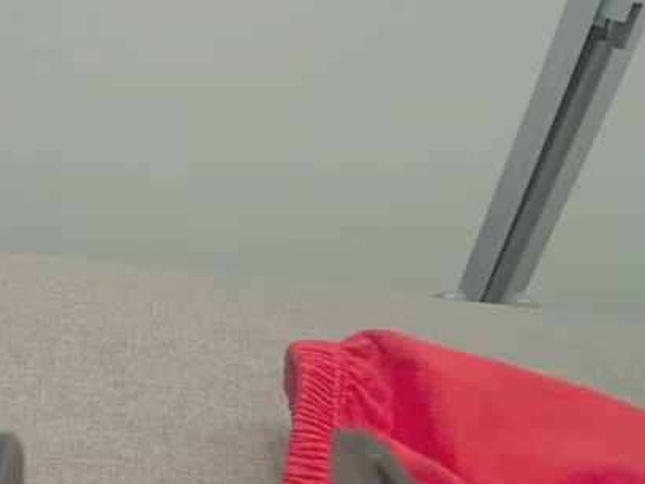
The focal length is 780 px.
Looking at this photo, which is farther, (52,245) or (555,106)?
(555,106)

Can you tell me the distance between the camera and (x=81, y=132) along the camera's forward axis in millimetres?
629

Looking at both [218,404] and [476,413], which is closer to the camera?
[476,413]

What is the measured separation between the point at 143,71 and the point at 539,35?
1.028ft

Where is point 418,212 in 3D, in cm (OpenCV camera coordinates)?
(8.1, -2.3, 72.7)

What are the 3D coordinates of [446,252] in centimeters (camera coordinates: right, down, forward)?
(11.1, 1.2, 75.1)

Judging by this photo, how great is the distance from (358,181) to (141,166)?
0.606ft

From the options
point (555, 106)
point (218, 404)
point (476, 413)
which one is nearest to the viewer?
point (476, 413)

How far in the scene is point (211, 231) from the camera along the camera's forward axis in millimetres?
690

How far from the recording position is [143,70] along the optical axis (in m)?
0.62

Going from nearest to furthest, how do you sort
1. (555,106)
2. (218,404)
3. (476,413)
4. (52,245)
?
(476,413) → (218,404) → (52,245) → (555,106)

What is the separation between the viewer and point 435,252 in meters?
0.75

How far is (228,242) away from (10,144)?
201mm

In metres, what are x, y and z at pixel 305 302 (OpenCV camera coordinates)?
(-0.009, 0.031, 0.405)

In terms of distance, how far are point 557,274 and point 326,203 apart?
0.24 m

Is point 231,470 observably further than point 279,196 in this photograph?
No

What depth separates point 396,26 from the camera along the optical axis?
2.155ft

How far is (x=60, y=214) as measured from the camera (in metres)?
0.65

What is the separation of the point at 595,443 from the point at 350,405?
0.235ft

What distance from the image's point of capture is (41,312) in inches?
13.14

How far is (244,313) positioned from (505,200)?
427 mm

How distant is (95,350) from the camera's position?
1.008ft

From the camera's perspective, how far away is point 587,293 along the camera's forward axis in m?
0.81
